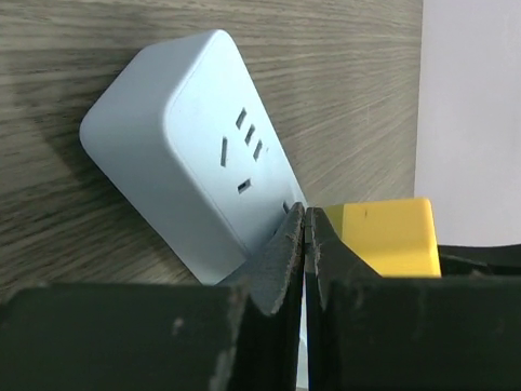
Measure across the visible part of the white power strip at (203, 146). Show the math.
True size ≈ 4.7 cm
Opposite edges: (135, 206), (259, 97)
Size in the image = √((259 − 135)² + (206 − 97)²) = 165 px
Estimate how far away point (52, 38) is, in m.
0.099
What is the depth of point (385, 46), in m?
0.336
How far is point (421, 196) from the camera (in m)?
0.541
